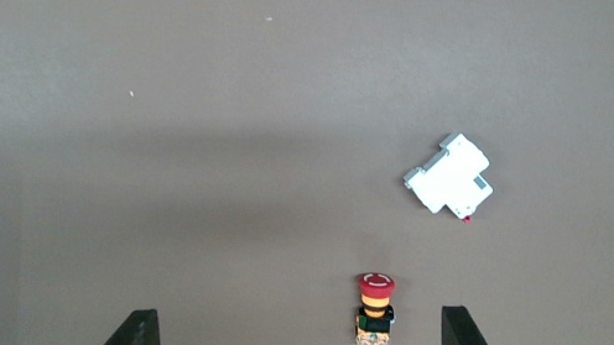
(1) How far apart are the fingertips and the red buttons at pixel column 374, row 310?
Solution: Close to 35.7 centimetres.
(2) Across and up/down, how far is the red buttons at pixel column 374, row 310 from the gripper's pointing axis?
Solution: Move 5.8 centimetres to the right and 15.4 centimetres down.
